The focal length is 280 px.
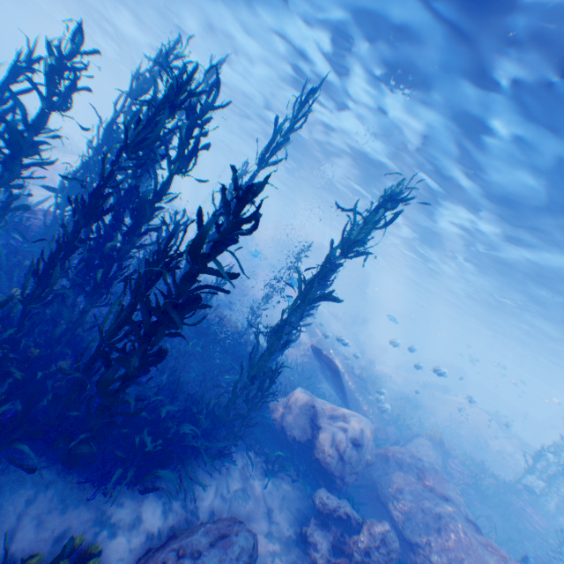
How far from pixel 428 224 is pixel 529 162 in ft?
34.9

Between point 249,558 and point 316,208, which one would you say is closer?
point 249,558

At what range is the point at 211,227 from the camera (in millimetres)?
3807

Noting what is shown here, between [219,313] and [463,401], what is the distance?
25.5 meters

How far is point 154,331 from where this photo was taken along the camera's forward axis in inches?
173

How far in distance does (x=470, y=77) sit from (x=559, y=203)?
6460 mm

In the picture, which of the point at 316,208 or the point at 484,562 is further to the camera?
the point at 316,208

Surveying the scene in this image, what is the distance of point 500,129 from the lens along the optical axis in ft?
32.0

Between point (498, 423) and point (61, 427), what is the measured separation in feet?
113

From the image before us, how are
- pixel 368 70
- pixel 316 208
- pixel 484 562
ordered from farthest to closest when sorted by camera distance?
pixel 316 208 > pixel 368 70 > pixel 484 562

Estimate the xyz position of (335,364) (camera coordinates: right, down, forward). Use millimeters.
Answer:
(2041, 3155, 10797)

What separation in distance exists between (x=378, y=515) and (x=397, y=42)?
15.7 meters

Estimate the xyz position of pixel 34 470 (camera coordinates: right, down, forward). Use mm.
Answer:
(-3458, 2632, 3945)

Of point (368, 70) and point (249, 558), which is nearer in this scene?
point (249, 558)

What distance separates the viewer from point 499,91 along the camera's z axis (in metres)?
8.61

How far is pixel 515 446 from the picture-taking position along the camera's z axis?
26281mm

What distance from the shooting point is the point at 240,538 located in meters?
4.88

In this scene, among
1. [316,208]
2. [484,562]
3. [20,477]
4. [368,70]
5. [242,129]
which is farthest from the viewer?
[316,208]

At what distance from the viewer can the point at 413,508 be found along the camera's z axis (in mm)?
8133

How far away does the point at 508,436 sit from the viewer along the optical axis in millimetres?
26672

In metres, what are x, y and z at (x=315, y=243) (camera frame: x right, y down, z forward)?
(4.12, -4.66, 34.28)

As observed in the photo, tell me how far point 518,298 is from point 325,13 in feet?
79.6

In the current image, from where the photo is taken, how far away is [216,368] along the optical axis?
352 inches
